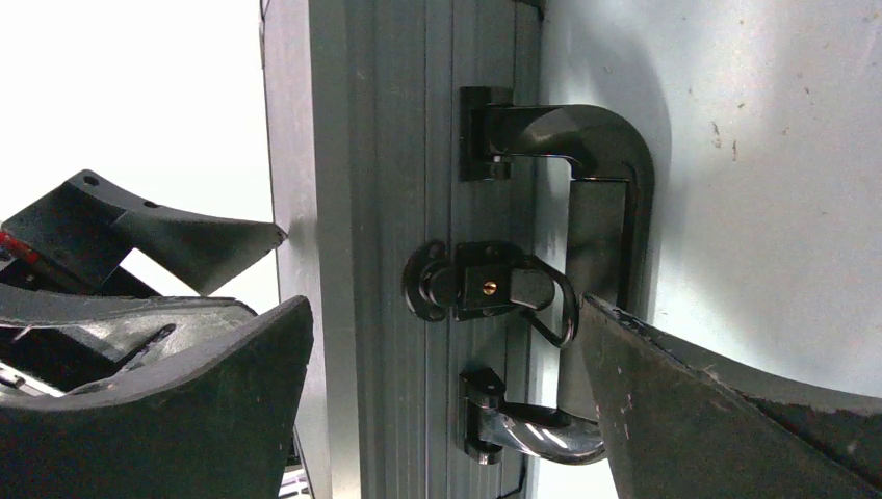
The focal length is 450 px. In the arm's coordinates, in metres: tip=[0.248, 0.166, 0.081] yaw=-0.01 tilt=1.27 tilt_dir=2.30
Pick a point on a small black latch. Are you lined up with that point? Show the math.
Small black latch: at (494, 281)
Spot straight below the gripper: (554, 291)
Offset right in the image ≈ -0.021 m
Offset up in the image ≈ 0.002 m
Image right, in the arm's axes = (cos(yaw), sin(yaw)) = (cos(-0.01), sin(-0.01)) = (1.000, -0.010)
Image up, in the arm's axes = (-sin(yaw), cos(yaw)) = (0.010, 1.000)
Move = offset right · image right + offset up · image up = -0.021 · (1.000, -0.010) + 0.002 · (0.010, 1.000) = (-0.021, 0.002) m
New position = tip + move = (0.248, 0.166) + (-0.021, 0.002) = (0.227, 0.168) m
Length of the move = √((-0.021)² + 0.002²) = 0.021 m
Lined up (within 0.02 m)? 0.021 ≥ 0.02, so no
